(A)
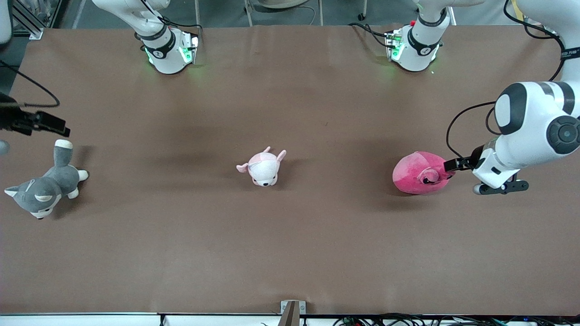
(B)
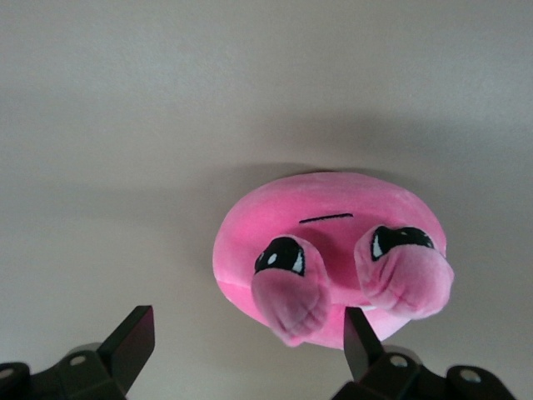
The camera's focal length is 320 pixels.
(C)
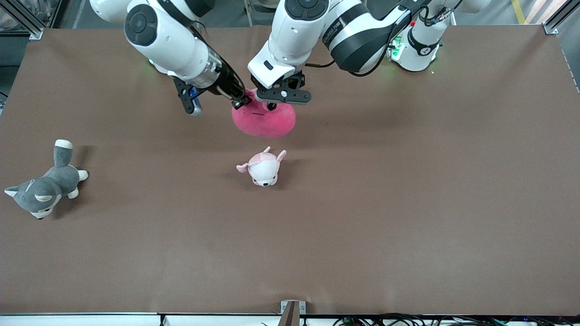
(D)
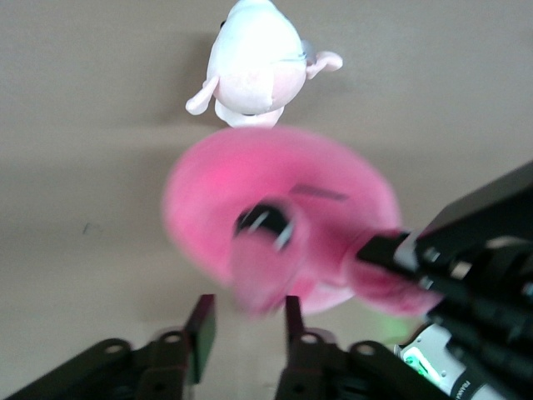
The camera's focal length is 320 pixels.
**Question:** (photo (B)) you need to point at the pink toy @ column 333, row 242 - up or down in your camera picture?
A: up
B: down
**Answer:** A

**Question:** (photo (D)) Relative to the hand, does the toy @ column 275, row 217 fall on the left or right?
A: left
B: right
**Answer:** B

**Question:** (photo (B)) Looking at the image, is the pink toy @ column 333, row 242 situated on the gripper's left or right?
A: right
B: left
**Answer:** A

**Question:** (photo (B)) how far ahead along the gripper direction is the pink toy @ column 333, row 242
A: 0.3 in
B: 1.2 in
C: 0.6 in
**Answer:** B

